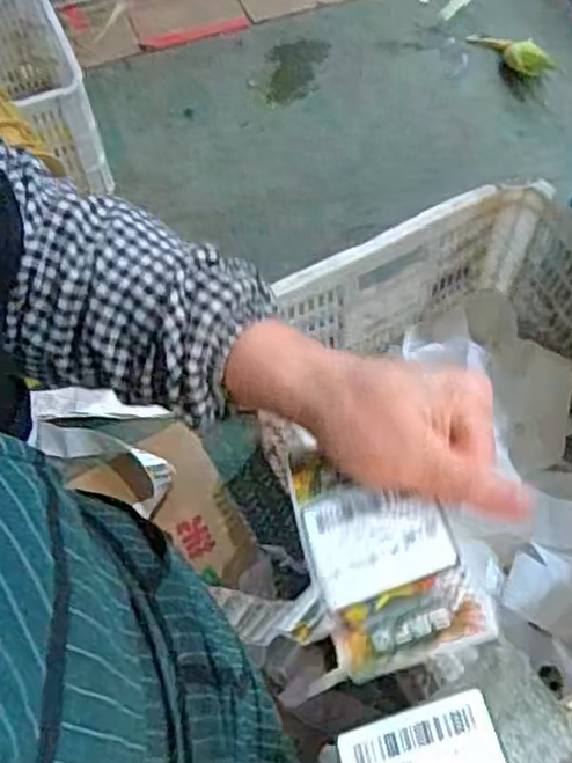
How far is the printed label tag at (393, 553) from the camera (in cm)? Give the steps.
Endpoints: (313, 450), (384, 675)
Physical size ~ 10.0 cm
Size in pixels = sqrt((384 - 313)**2 + (675 - 450)**2) = 236 px
Focal length ~ 780 px
Distance from the camera = focal length * physical size / size in pixels = 780 * 10.0 / 236 = 33.1 cm
